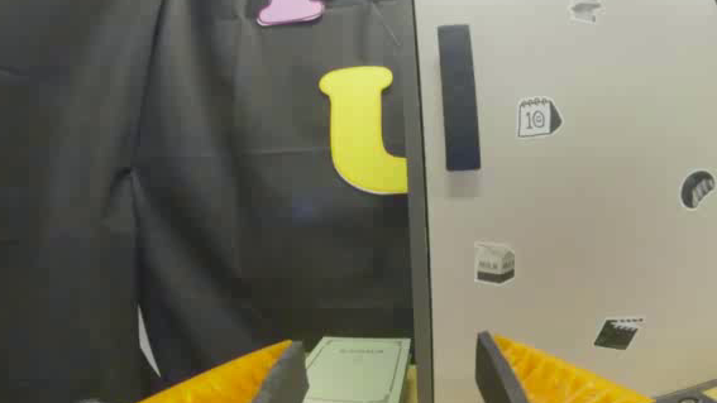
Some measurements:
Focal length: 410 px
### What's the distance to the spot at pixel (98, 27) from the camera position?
80.3 centimetres.

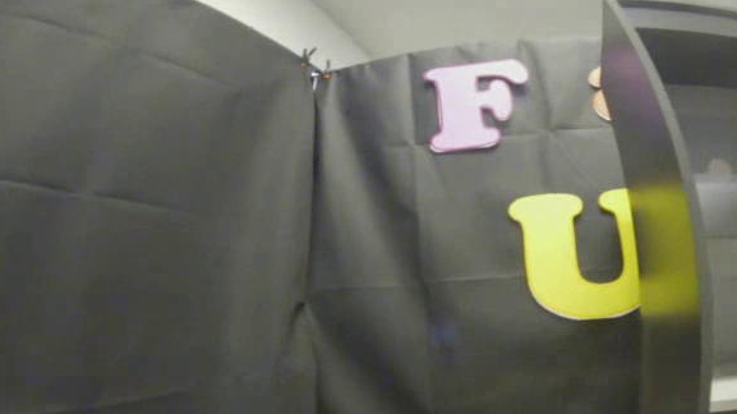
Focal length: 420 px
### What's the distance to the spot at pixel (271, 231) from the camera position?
91.1 centimetres.

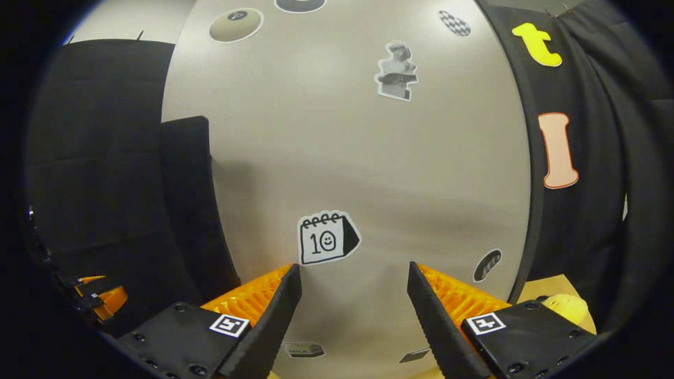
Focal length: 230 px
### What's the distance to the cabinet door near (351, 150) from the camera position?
14.3 centimetres.

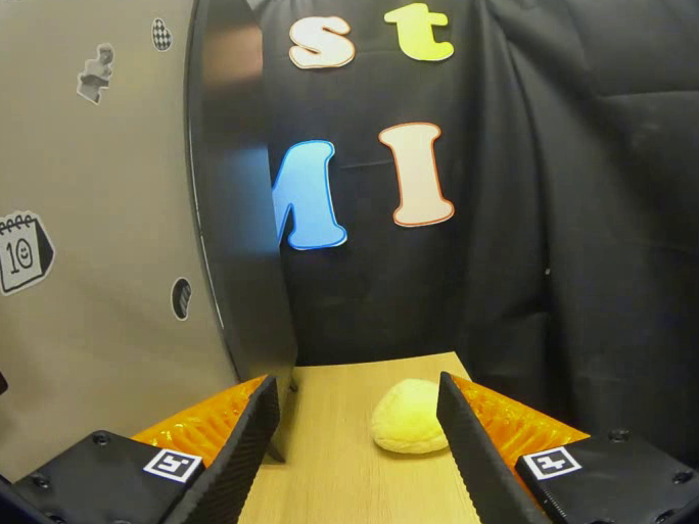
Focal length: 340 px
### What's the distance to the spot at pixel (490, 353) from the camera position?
83.5 centimetres.

